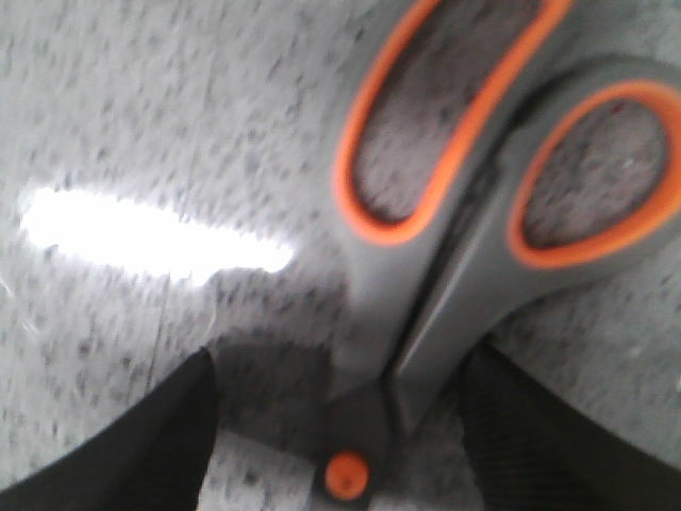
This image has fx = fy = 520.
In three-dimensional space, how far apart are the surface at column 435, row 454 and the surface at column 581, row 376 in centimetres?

That's roughly 3.7 centimeters.

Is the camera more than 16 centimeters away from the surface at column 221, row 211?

No

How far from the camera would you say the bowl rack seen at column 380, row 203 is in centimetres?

I'd need a view that shows the bowl rack, and this one doesn't.

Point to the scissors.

column 468, row 224

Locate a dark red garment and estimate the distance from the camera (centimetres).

The camera can't see the dark red garment from here.

